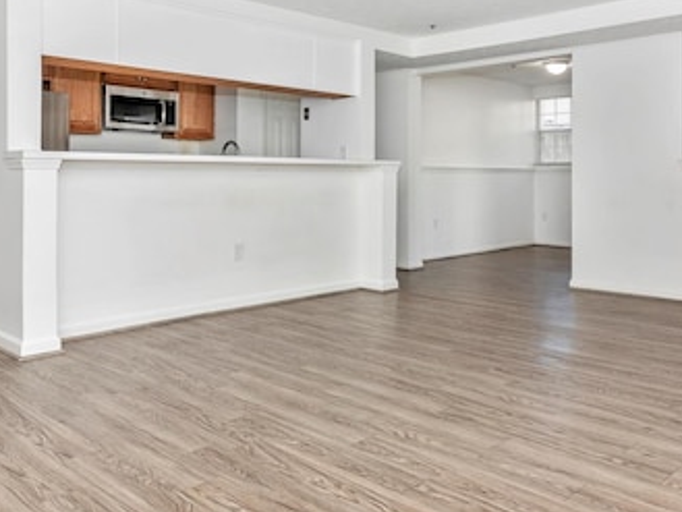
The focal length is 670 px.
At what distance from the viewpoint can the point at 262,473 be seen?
2.41 metres

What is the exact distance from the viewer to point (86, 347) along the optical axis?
4145 millimetres

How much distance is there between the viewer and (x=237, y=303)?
5.22 metres

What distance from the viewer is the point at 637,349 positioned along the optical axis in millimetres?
3939

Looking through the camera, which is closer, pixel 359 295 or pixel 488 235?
pixel 359 295

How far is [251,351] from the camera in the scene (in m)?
4.01

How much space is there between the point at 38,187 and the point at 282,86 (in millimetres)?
2184

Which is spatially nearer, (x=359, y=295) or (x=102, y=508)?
(x=102, y=508)

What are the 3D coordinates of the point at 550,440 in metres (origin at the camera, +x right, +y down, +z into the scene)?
(0.81, 0.70, 2.63)

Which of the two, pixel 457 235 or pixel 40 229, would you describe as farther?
pixel 457 235

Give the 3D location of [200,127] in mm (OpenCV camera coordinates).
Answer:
(-1269, -1185, 6064)

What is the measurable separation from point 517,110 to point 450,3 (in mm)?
4812

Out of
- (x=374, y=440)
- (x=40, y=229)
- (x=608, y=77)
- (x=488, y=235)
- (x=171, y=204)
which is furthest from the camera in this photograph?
(x=488, y=235)

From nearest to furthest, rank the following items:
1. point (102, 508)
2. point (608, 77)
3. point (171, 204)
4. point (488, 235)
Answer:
point (102, 508), point (171, 204), point (608, 77), point (488, 235)

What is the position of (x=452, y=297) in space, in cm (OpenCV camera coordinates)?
(96, 33, 571)

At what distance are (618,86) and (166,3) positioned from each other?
3.83 meters

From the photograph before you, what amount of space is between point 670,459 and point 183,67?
3833mm

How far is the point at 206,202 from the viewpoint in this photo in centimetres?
498

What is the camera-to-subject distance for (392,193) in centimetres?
609

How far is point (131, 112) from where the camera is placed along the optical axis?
5.65 meters

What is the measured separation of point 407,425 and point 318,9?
3.58m

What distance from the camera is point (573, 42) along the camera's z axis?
5519mm

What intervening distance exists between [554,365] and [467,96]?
5743mm
